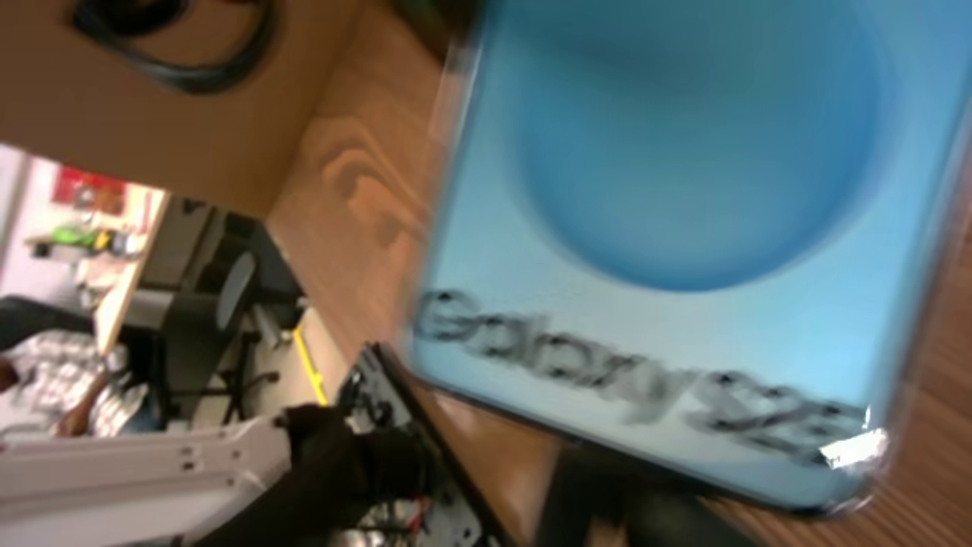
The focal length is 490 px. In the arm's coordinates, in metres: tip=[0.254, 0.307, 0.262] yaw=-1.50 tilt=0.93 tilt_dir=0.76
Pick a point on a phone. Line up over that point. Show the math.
Phone: at (703, 181)
Where the gripper would land: (771, 413)
Offset right in the image ≈ 0.046 m, after correcting for the viewing angle (in raw pixels, the point is left of the landing spot)
Offset up in the image ≈ 0.042 m
Image right, in the arm's axes = (cos(yaw), sin(yaw)) = (cos(-1.50), sin(-1.50)) = (0.071, -0.997)
Image up, in the arm's axes = (-sin(yaw), cos(yaw)) = (0.997, 0.071)
Move = offset right · image right + offset up · image up = 0.046 · (0.071, -0.997) + 0.042 · (0.997, 0.071) = (0.045, -0.043) m
Goal = tip + move = (0.254, 0.307) + (0.045, -0.043) = (0.299, 0.264) m
Length of the move = √(0.045² + (-0.043)²) = 0.062 m
Lined up to begin with (within 0.02 m)? 0.062 ≥ 0.02, so no
